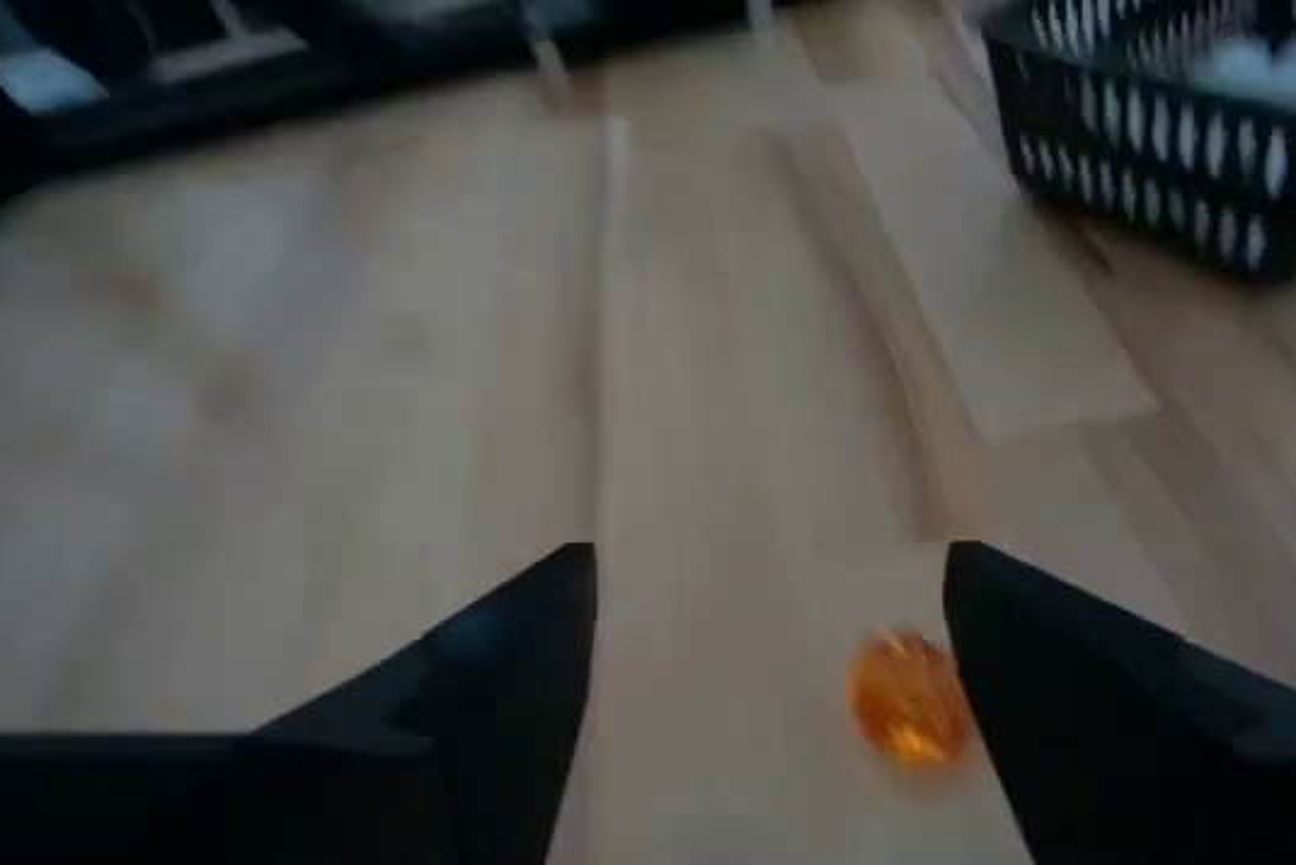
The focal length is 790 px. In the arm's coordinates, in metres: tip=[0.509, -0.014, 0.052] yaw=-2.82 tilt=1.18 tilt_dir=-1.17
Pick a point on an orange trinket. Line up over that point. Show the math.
Orange trinket: pixel (909, 694)
Going straight down, the gripper lands at: (808, 746)
Offset right in the image ≈ 0.020 m
Offset up in the image ≈ 0.008 m
Image right, in the arm's axes = (cos(yaw), sin(yaw)) = (cos(-2.82), sin(-2.82)) = (-0.949, -0.316)
Image up, in the arm's axes = (-sin(yaw), cos(yaw)) = (0.316, -0.949)
Move = offset right × image right + offset up × image up = 0.020 × (-0.949, -0.316) + 0.008 × (0.316, -0.949) = (-0.016, -0.014) m
New position = tip + move = (0.509, -0.014) + (-0.016, -0.014) = (0.493, -0.028) m
Length of the move = √((-0.016)² + (-0.014)²) = 0.021 m
Lined up before the move (within 0.02 m)? 0.021 ≥ 0.02, so no
